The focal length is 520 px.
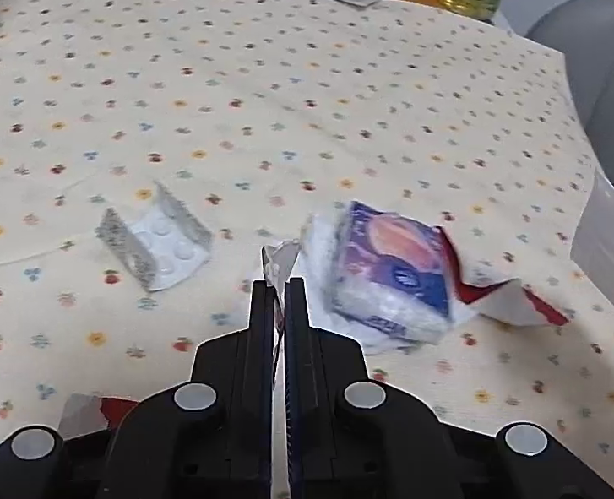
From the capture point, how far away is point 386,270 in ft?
0.76

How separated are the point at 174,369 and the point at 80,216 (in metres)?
0.10

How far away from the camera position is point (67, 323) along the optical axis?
20.8 cm

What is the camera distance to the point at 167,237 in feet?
0.81

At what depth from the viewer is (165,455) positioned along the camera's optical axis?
0.07 m

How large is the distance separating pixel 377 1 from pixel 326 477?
0.52m

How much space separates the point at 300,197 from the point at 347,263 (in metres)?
0.08

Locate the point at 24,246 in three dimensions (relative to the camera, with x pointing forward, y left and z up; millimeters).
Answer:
(225, 135, -2)

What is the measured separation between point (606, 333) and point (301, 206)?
0.671ft

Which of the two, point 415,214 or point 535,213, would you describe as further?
point 535,213

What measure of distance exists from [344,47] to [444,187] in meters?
0.17

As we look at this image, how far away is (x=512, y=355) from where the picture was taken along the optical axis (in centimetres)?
25.7

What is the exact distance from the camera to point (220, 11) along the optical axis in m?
0.41

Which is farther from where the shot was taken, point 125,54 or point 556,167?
point 556,167

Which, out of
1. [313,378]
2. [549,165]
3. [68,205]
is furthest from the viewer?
[549,165]

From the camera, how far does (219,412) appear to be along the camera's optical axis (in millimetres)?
80

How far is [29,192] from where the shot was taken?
245 mm

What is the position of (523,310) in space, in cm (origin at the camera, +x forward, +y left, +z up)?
(26.5, -11.7, -3.6)

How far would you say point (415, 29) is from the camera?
0.49m

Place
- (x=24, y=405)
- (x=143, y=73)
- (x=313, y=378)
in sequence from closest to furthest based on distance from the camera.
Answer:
1. (x=313, y=378)
2. (x=24, y=405)
3. (x=143, y=73)

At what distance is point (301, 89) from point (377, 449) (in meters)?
0.32

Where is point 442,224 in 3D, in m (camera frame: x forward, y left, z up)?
(0.307, -0.082, 0.014)

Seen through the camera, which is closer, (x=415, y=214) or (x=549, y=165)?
(x=415, y=214)
